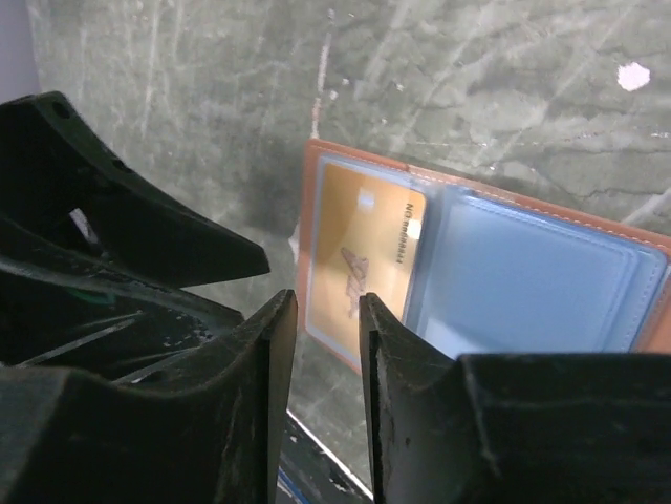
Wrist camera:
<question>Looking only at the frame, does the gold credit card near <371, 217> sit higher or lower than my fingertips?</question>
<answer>higher</answer>
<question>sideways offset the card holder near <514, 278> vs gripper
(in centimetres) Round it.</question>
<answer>6 centimetres right</answer>
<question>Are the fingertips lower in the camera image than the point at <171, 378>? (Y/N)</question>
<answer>N</answer>
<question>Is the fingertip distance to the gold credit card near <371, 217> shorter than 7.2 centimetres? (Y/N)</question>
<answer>Y</answer>
